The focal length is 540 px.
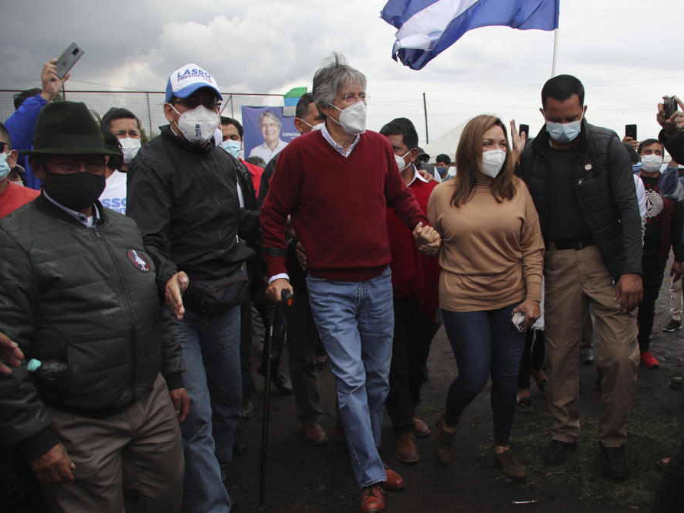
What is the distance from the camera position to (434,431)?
413 centimetres

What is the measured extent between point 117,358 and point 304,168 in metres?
1.48

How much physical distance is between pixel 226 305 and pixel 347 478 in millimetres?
1507

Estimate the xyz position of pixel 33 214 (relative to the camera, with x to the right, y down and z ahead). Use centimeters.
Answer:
(-115, -16, 200)

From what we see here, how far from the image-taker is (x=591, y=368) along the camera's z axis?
5223 millimetres

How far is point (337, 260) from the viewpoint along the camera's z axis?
120 inches

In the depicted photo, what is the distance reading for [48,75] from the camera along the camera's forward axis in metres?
3.55

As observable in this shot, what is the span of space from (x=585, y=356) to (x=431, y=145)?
21063 millimetres

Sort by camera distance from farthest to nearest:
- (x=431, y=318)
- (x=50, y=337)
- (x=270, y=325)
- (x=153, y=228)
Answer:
(x=431, y=318), (x=270, y=325), (x=153, y=228), (x=50, y=337)

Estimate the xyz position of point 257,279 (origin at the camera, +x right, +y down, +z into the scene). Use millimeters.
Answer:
(-645, 173, 4111)

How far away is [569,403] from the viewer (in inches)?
140

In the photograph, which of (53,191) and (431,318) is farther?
(431,318)

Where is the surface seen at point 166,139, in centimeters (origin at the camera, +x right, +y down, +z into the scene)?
(-93, -62, 286)

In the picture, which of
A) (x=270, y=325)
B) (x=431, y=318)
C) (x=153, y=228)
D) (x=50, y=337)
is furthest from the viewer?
(x=431, y=318)

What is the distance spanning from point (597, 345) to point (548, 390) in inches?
104

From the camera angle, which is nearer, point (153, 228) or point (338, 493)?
point (153, 228)

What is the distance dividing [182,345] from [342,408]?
0.96 metres

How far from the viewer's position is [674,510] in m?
2.28

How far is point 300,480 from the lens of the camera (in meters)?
3.49

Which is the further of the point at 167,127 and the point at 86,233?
the point at 167,127

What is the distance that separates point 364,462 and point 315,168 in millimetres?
1692

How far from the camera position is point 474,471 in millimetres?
3505

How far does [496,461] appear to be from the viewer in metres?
3.49
